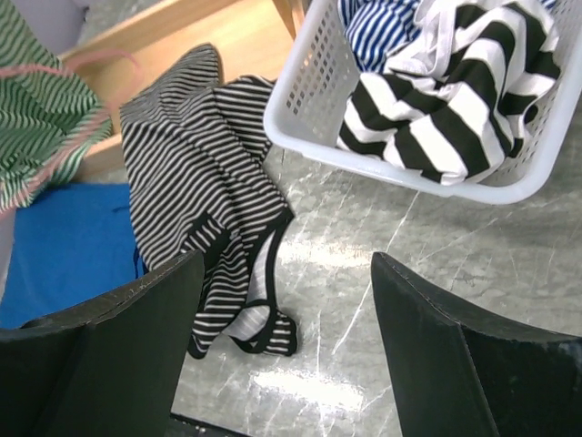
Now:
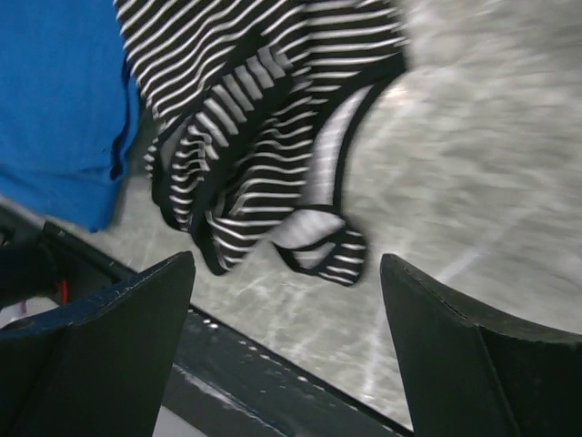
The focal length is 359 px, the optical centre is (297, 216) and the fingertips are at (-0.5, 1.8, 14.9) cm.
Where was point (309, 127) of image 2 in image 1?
[245, 260]
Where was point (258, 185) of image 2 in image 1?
[217, 293]
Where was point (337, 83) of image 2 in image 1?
[257, 234]
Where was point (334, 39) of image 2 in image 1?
[250, 212]
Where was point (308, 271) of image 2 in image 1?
[258, 350]
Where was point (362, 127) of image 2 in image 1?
[276, 254]
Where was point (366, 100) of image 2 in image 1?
[275, 239]
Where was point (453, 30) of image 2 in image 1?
[309, 194]
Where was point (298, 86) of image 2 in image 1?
[235, 239]
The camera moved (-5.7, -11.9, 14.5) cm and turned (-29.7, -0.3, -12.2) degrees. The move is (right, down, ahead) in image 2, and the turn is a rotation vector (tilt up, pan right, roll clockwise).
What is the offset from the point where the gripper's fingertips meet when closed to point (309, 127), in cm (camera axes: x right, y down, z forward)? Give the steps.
In image 1: (245, 260)
Lens distortion: small
Without the rotation = (245, 260) rotated by (29.7, 0.3, 12.2) degrees = (255, 54)
Shift in y = 54 - 127 = -73 px
Pixels from centre = 54 - 216 = -162 px
Depth = (focal length * move down - pixels from centre * move ahead) / shift = (359 * (-11.9) - (-162) * 14.5) / (-73) = (-4272.1 - (-2349)) / (-73) = -1923.1 / (-73) = 26.3 cm
Right of the camera = (x - centre x) * depth / focal length = (309 - 297) * 26.3 / 359 = 0.9 cm
Down from the camera = (y - centre y) * depth / focal length = (127 - 216) * 26.3 / 359 = -6.5 cm
Offset = (right, down, depth) - fingertips = (0.9, -6.5, 26.3) - (-0.5, 1.8, 14.9) = (1.4, -8.3, 11.4) cm
Between the fingers? no
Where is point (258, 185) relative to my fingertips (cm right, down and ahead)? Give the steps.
In image 1: (217, 293)
Lens distortion: small
Without the rotation = (217, 293) rotated by (29.7, 0.3, 12.2) degrees = (222, 84)
Shift in y = 84 - 185 = -101 px
Pixels from centre = 84 - 216 = -132 px
Depth = (focal length * move down - pixels from centre * move ahead) / shift = (359 * (-11.9) - (-132) * 14.5) / (-101) = (-4272.1 - (-1914)) / (-101) = -2358.1 / (-101) = 23.3 cm
Right of the camera = (x - centre x) * depth / focal length = (258 - 297) * 23.3 / 359 = -2.5 cm
Down from the camera = (y - centre y) * depth / focal length = (185 - 216) * 23.3 / 359 = -2.0 cm
Offset = (right, down, depth) - fingertips = (-2.5, -2.0, 23.3) - (-0.5, 1.8, 14.9) = (-2.0, -3.8, 8.4) cm
Between the fingers? no
